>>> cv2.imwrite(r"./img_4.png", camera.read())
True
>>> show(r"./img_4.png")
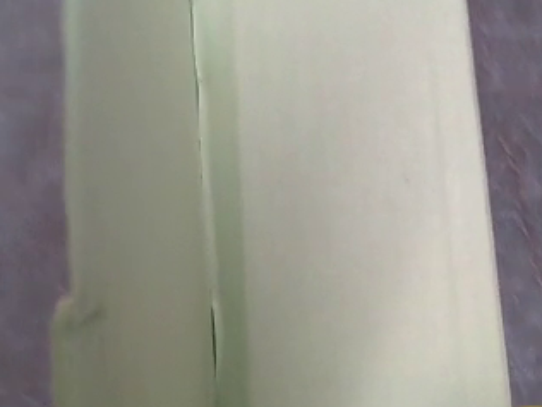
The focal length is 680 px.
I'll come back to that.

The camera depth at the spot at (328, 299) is 7.8 cm.
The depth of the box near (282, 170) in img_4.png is 8.0 cm.
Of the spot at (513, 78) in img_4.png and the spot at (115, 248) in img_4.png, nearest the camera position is the spot at (115, 248) in img_4.png.
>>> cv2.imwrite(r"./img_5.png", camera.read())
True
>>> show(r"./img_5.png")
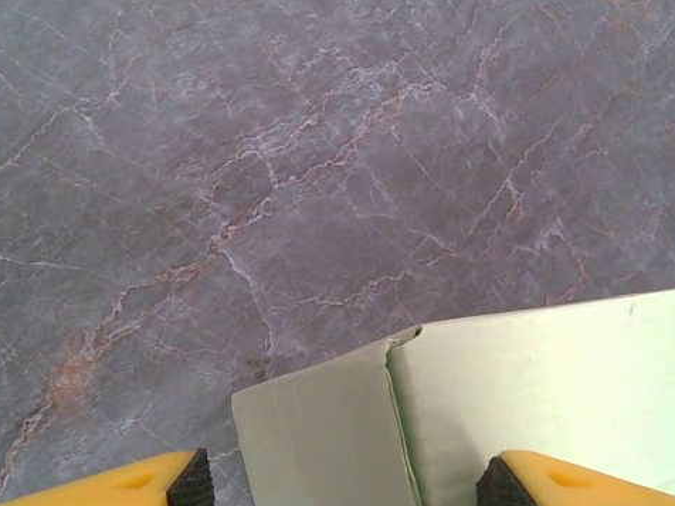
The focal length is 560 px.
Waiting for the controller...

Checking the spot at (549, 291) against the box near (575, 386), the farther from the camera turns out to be the spot at (549, 291).
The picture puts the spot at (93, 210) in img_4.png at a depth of 7.5 cm.
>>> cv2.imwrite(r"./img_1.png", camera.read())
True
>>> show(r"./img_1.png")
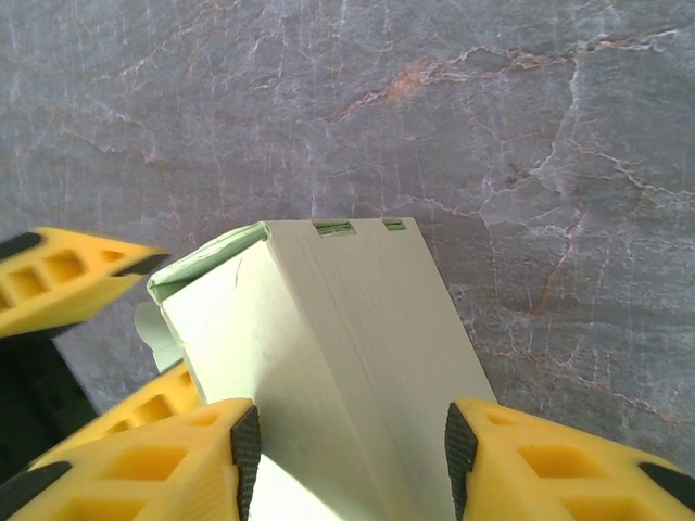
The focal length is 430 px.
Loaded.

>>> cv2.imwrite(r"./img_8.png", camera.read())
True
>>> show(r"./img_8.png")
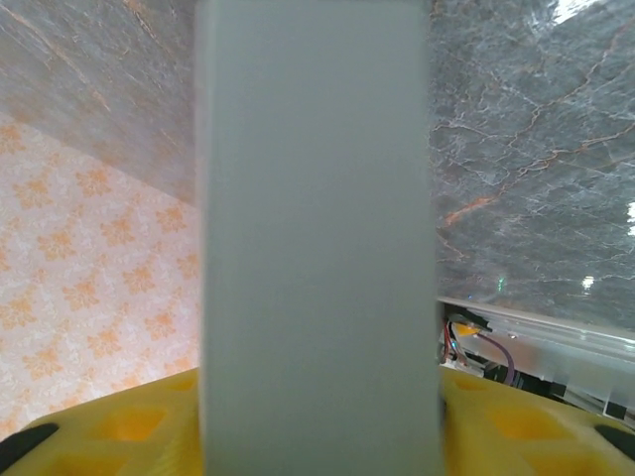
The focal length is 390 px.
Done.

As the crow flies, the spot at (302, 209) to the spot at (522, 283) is 25.8 cm.
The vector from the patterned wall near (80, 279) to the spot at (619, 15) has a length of 76.7 cm.
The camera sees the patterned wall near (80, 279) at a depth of 66.6 cm.
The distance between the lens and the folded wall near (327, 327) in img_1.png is 8.8 cm.
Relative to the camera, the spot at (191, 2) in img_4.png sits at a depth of 8.4 cm.
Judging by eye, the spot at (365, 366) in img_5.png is 10.1 cm from the camera.
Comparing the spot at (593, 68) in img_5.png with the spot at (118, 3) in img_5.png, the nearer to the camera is the spot at (118, 3) in img_5.png.
